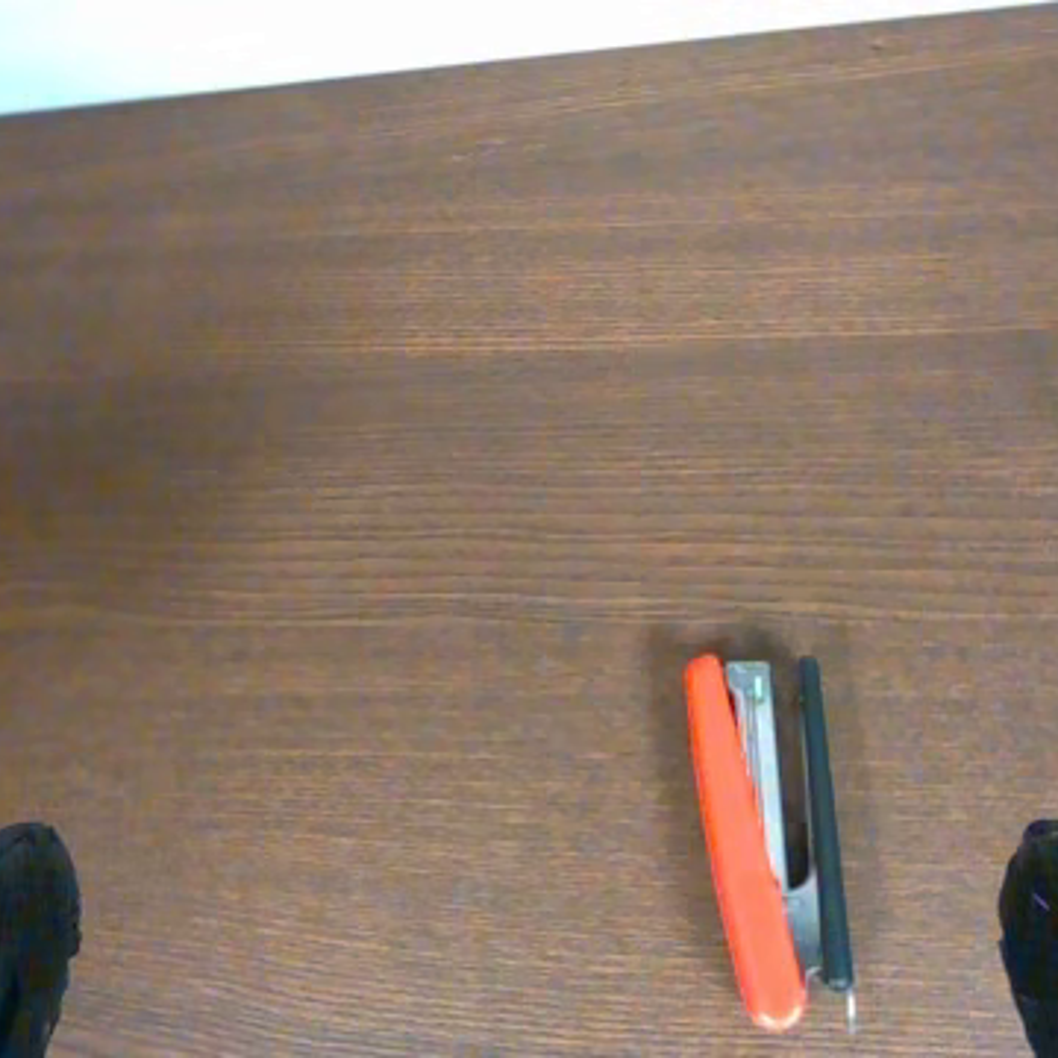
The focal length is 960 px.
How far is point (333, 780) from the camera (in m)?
0.318
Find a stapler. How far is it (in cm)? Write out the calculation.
Pixel: (786, 921)
Edge pixels: (708, 850), (837, 836)
Apparent size = √((837 - 708)² + (850 - 836)²) = 130 px
Physical size ≈ 3.7 cm
Distance from the camera = focal length × physical size / apparent size = 960 × 3.7 / 130 = 27.3 cm
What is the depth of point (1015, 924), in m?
0.094
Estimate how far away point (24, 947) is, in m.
0.087
